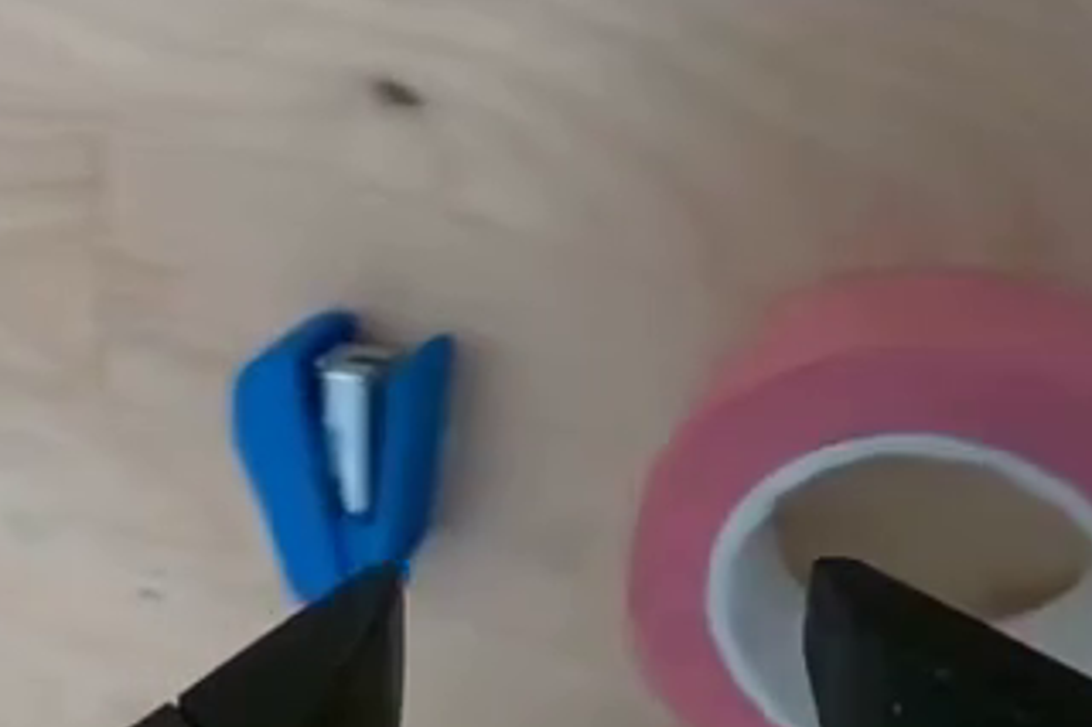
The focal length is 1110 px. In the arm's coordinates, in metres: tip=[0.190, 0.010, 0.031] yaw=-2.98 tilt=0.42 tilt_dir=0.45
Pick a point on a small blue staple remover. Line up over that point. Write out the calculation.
Small blue staple remover: pixel (346, 438)
Spot straight below the gripper: (640, 541)
Offset right in the picture ~ -0.042 m
Offset up in the picture ~ -0.001 m
Picture right, in the arm's axes = (cos(yaw), sin(yaw)) = (cos(-2.98), sin(-2.98)) = (-0.987, -0.161)
Picture up, in the arm's axes = (-sin(yaw), cos(yaw)) = (0.161, -0.987)
Move = offset right * picture right + offset up * picture up = -0.042 * (-0.987, -0.161) + (-0.001) * (0.161, -0.987) = (0.041, 0.008) m
New position = tip + move = (0.190, 0.010) + (0.041, 0.008) = (0.231, 0.018) m
Distance to move = sqrt(0.041**2 + 0.008**2) = 0.042 m
Already lined up (within 0.02 m)? 0.042 >= 0.02, so no
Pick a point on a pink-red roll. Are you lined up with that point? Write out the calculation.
Pink-red roll: pixel (953, 527)
Spot straight below the gripper: (640, 541)
Offset right in the picture ~ 0.032 m
Offset up in the picture ~ -0.005 m
Picture right, in the arm's axes = (cos(yaw), sin(yaw)) = (cos(-2.98), sin(-2.98)) = (-0.987, -0.161)
Picture up, in the arm's axes = (-sin(yaw), cos(yaw)) = (0.161, -0.987)
Move = offset right * picture right + offset up * picture up = 0.032 * (-0.987, -0.161) + (-0.005) * (0.161, -0.987) = (-0.032, 0.000) m
New position = tip + move = (0.190, 0.010) + (-0.032, 0.000) = (0.158, 0.010) m
Distance to move = sqrt((-0.032)**2 + 0.000**2) = 0.032 m
Lined up (within 0.02 m)? 0.032 >= 0.02, so no
